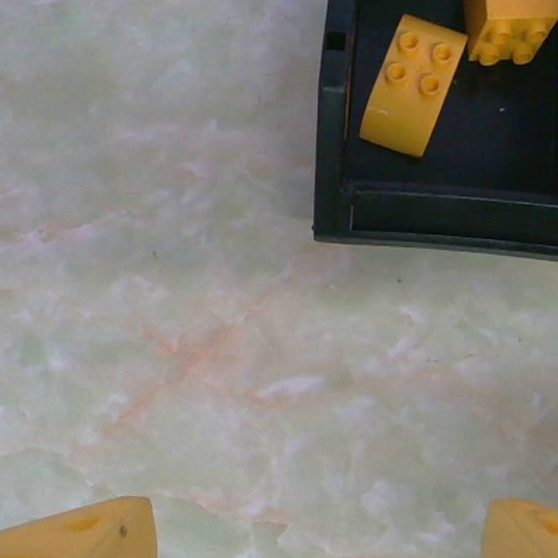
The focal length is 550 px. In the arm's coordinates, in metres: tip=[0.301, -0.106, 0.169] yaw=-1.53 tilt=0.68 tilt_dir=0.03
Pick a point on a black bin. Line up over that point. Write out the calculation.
Black bin: pixel (467, 214)
Going straight down, the gripper lands at: (316, 443)
Offset right in the picture ≈ 0.059 m
Offset up in the picture ≈ 0.092 m
Picture right, in the arm's axes = (cos(yaw), sin(yaw)) = (cos(-1.53), sin(-1.53)) = (0.041, -0.999)
Picture up, in the arm's axes = (-sin(yaw), cos(yaw)) = (0.999, 0.041)
Move = offset right * picture right + offset up * picture up = 0.059 * (0.041, -0.999) + 0.092 * (0.999, 0.041) = (0.094, -0.055) m
New position = tip + move = (0.301, -0.106) + (0.094, -0.055) = (0.395, -0.161) m
Length of the move = sqrt(0.094^2 + (-0.055)^2) = 0.109 m
Lined up already (within 0.02 m)? 0.109 >= 0.02, so no
